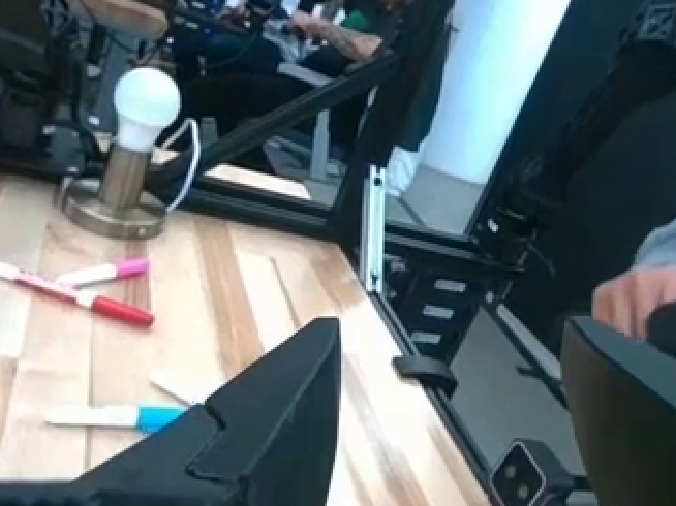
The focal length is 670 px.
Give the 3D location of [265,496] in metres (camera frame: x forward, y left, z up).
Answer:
(0.066, 0.007, -0.024)

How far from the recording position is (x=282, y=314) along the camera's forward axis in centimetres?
62.7

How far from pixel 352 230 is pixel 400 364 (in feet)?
0.791

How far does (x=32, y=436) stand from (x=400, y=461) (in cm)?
24.4

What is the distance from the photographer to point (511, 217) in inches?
35.38

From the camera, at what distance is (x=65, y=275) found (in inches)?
21.91

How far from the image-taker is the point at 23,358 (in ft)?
1.497

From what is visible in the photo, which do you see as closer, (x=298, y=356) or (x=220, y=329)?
(x=298, y=356)

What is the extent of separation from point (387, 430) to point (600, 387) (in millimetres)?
449

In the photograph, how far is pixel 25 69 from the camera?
2.091ft

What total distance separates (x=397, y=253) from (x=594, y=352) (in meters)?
0.762

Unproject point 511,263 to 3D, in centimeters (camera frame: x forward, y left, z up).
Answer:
(91.2, -24.2, -1.4)

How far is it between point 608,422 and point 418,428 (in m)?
0.466

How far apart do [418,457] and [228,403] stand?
1.493ft

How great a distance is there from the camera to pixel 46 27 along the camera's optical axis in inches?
23.79

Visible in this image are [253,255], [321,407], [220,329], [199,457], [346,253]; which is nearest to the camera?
[199,457]

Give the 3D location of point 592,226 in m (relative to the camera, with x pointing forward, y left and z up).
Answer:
(2.577, -1.011, 0.106)

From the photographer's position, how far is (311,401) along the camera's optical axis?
0.083m

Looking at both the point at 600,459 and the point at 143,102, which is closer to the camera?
the point at 600,459

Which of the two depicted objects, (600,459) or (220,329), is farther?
(220,329)

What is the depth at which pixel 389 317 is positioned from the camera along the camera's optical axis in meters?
0.697

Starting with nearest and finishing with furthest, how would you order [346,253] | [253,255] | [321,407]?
[321,407] → [253,255] → [346,253]

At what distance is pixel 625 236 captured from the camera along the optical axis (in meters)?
2.416
